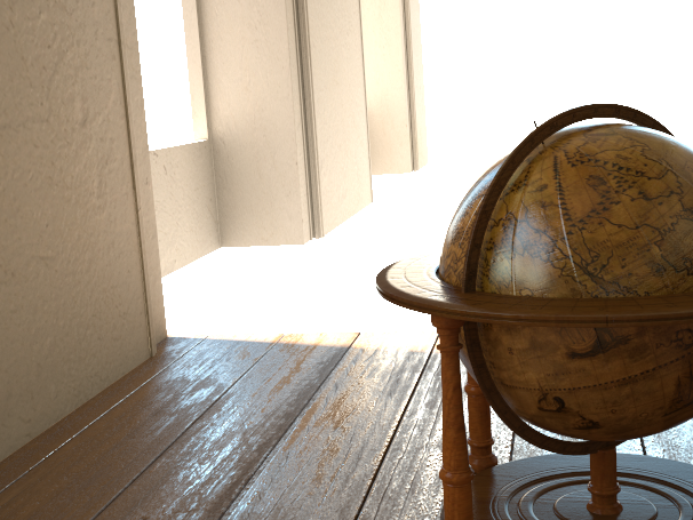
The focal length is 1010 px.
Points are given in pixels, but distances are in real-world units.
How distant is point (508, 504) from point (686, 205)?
1.12 meters

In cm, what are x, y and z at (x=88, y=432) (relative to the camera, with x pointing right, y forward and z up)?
(-124, 484, -83)

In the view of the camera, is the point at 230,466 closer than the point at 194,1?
Yes

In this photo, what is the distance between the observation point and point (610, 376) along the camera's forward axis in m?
2.59

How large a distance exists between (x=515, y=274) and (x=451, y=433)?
0.46 m

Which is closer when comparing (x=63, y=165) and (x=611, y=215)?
(x=611, y=215)

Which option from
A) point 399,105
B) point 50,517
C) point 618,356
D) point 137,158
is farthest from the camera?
point 399,105

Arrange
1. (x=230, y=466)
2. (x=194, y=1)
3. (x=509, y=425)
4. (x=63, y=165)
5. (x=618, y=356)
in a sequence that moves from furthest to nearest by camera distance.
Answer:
(x=194, y=1) → (x=63, y=165) → (x=230, y=466) → (x=509, y=425) → (x=618, y=356)

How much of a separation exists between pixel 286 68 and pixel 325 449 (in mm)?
6381

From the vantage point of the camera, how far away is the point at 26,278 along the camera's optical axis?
15.7 feet

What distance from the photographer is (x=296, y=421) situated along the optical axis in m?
4.82

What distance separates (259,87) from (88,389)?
5458 millimetres

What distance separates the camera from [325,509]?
3.78 meters

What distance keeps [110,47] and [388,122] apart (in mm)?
12398

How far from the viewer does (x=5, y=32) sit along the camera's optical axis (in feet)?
15.3

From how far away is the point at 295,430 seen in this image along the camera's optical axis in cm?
469

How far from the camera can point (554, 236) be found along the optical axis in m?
2.58

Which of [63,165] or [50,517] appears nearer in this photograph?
[50,517]

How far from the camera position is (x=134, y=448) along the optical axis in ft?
15.0

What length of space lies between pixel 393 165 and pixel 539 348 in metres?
15.6

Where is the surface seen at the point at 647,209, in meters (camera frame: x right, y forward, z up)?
(0.75, 2.56, 0.13)

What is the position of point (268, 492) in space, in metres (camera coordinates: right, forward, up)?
(-0.31, 3.98, -0.91)

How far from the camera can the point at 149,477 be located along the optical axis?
4208 mm
